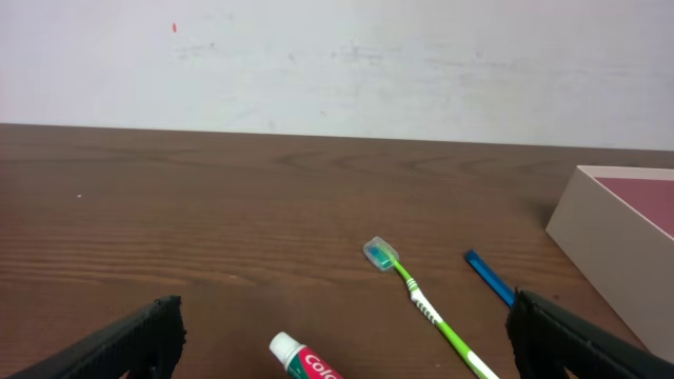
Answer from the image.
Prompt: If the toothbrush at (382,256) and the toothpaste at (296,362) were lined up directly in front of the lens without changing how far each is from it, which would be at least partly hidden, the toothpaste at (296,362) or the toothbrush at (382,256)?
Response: the toothbrush

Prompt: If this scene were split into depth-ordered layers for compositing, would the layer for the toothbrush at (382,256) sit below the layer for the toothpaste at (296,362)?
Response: yes

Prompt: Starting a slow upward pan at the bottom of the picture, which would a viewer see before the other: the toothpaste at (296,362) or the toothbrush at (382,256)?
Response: the toothpaste

